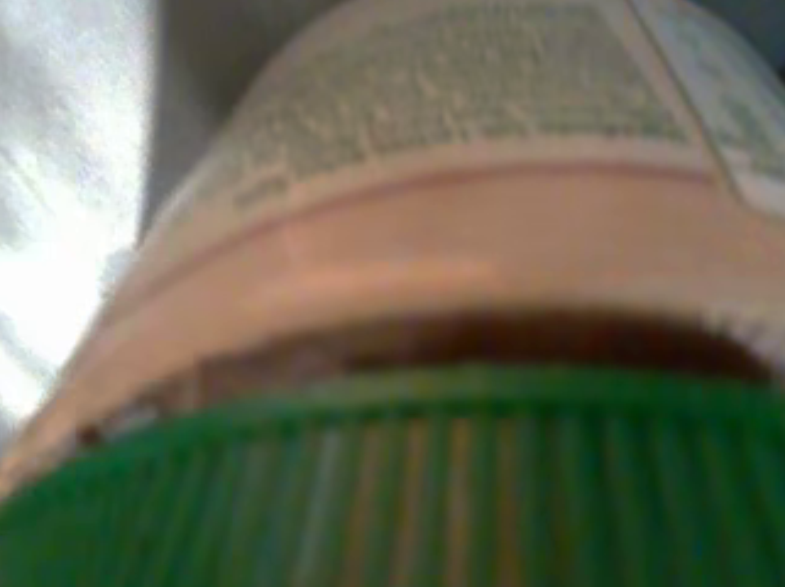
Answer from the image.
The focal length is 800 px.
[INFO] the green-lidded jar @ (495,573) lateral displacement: Right: 0.2 inches.
